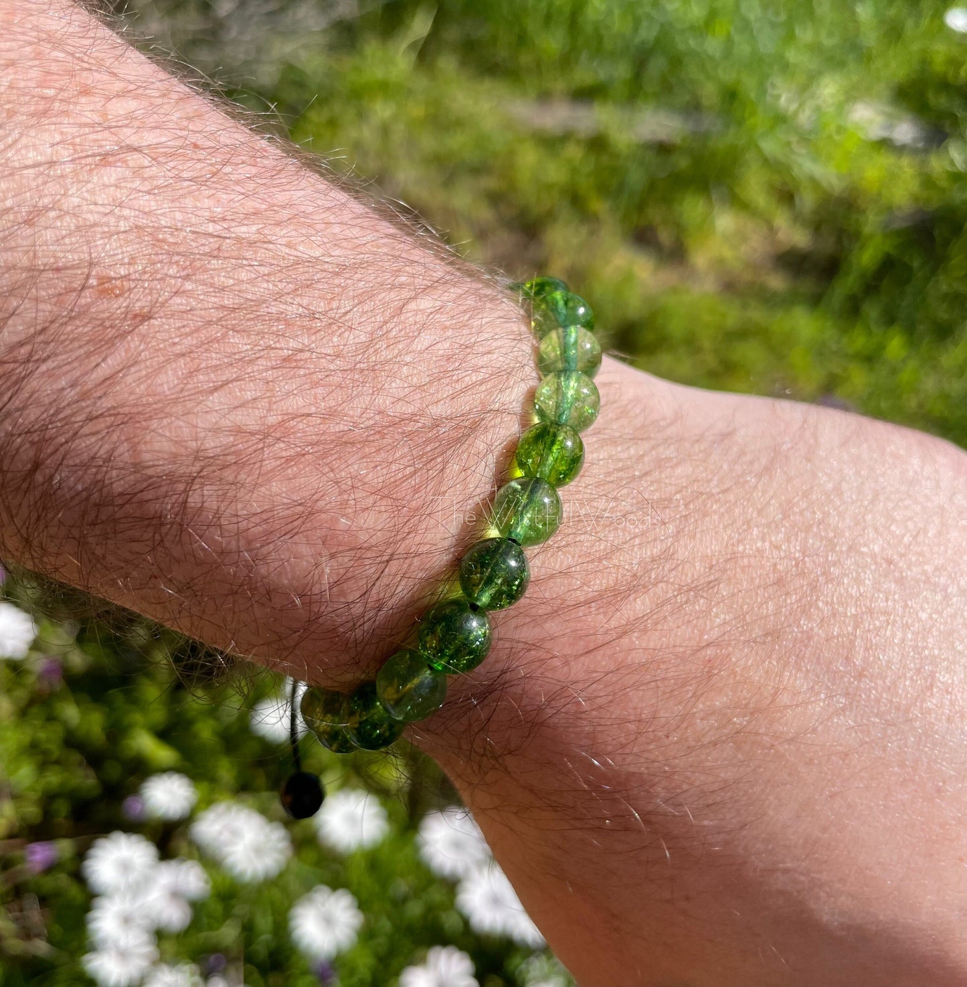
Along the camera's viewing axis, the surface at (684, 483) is 6.5 inches out.
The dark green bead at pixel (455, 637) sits 5.8 inches from the camera.
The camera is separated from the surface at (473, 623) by 5.8 inches.
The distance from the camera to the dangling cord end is 6.5 inches.
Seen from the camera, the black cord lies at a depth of 6.4 inches.
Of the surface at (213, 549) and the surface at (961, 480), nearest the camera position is the surface at (213, 549).
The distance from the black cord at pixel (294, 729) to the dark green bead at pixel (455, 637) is 1.1 inches.
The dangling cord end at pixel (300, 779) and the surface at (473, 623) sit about 1.3 inches from each other.
